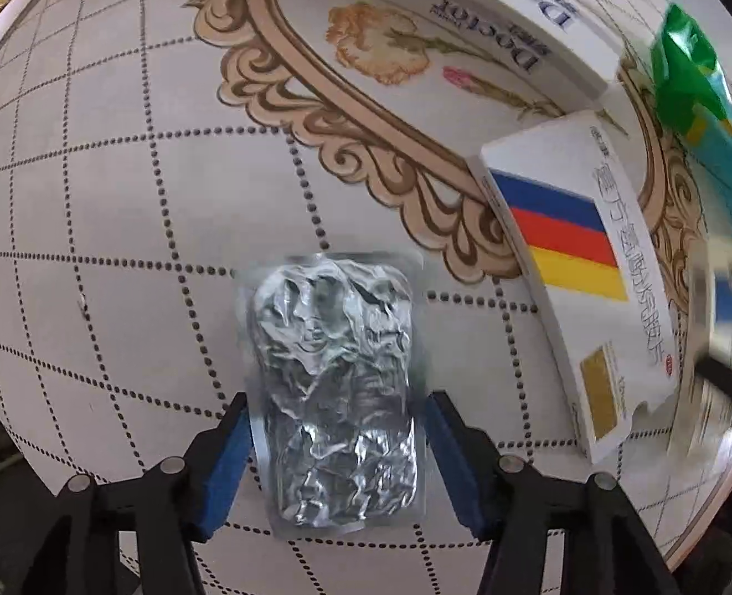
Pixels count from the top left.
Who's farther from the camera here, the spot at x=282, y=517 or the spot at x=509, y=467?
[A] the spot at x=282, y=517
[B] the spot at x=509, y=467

A

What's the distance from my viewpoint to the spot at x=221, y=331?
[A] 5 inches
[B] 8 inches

A

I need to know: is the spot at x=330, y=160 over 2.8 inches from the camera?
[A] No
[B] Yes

B

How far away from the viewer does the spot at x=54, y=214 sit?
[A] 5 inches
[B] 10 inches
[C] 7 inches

A

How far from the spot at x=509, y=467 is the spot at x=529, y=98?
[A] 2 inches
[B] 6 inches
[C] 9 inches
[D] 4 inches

B

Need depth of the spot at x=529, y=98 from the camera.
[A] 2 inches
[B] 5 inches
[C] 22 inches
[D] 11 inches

B

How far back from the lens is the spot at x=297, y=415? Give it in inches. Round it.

5 inches.

